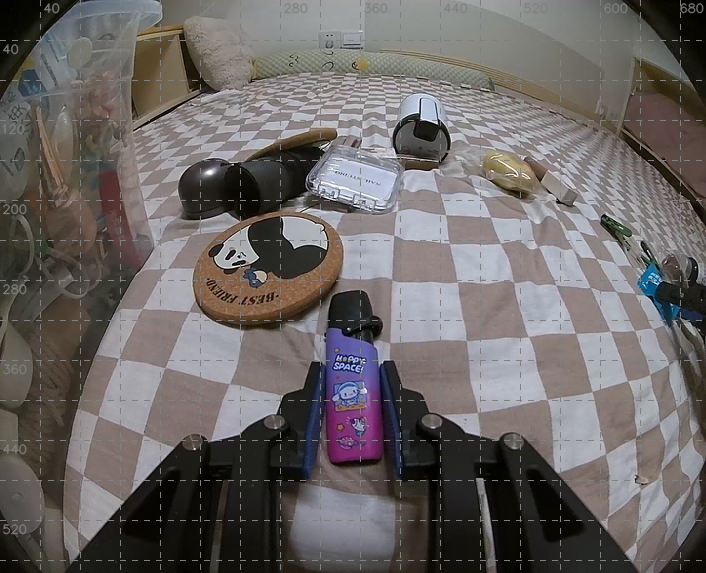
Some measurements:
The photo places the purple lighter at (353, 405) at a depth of 10.1 cm.
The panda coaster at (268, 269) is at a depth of 14.7 cm.
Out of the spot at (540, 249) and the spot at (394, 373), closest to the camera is the spot at (394, 373).
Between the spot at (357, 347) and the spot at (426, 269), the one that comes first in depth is the spot at (357, 347).
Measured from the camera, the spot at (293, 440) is 7.6 cm away.
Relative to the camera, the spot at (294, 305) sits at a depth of 13.1 cm.
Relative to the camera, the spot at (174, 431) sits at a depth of 9.4 cm.
